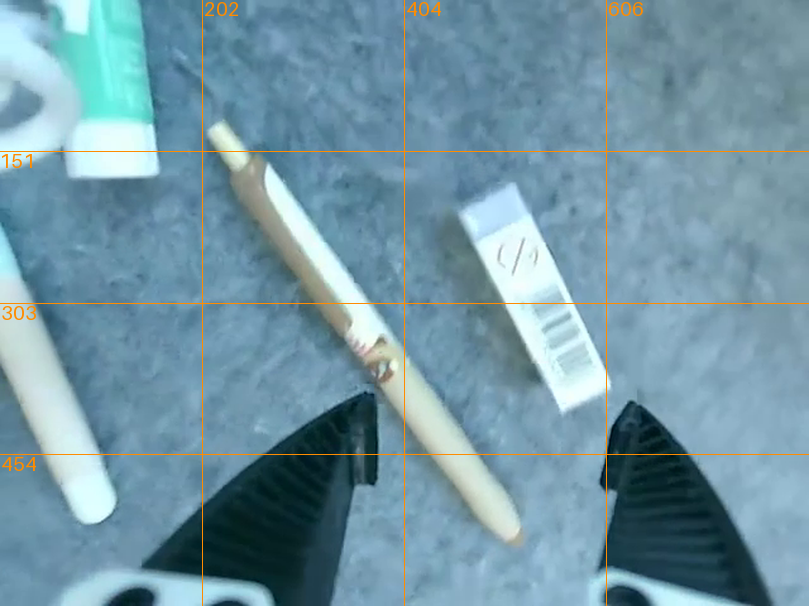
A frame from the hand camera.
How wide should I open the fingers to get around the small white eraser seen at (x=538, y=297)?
Approximately 16 millimeters.
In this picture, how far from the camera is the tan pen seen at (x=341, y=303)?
Around 152 millimeters.
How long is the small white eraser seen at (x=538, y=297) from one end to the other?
Roughly 62 millimeters at its longest.
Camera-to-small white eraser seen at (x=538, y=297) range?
It's about 146 millimeters away.
